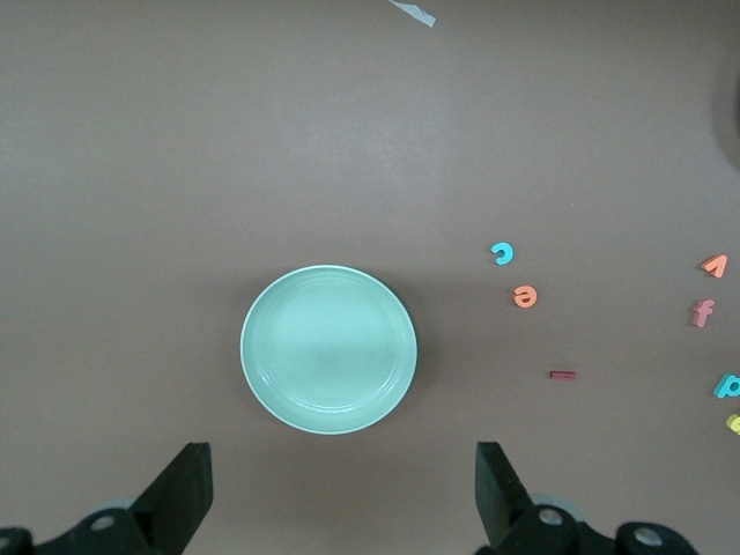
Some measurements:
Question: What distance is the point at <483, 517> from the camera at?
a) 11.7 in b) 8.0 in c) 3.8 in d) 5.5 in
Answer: d

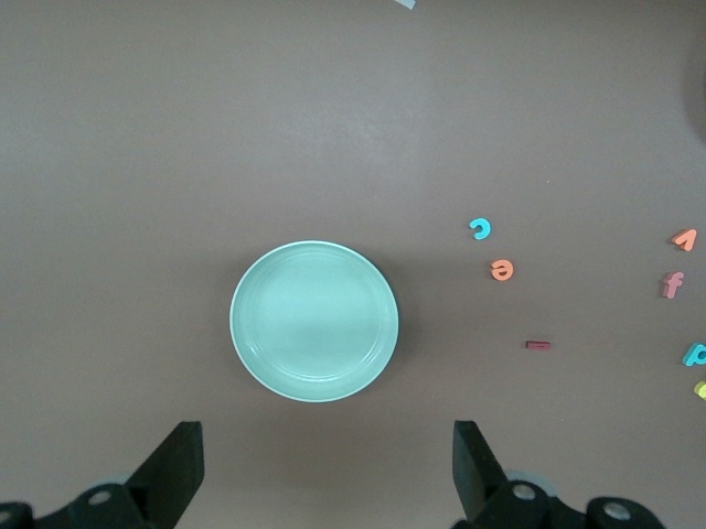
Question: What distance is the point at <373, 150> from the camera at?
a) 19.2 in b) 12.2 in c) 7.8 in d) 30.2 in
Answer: a

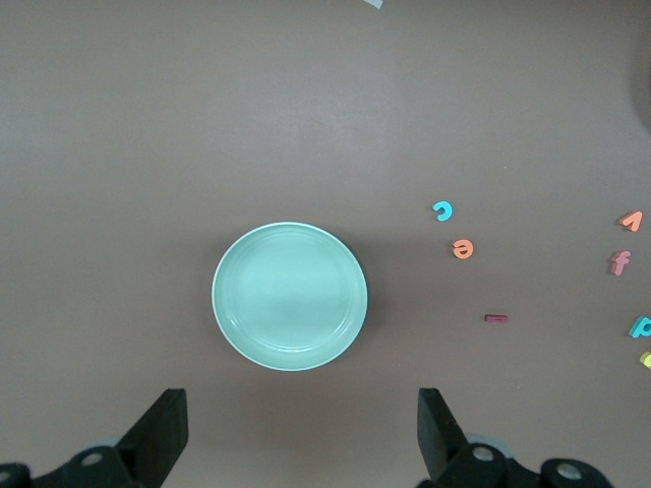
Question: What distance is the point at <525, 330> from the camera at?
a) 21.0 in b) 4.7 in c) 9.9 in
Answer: a

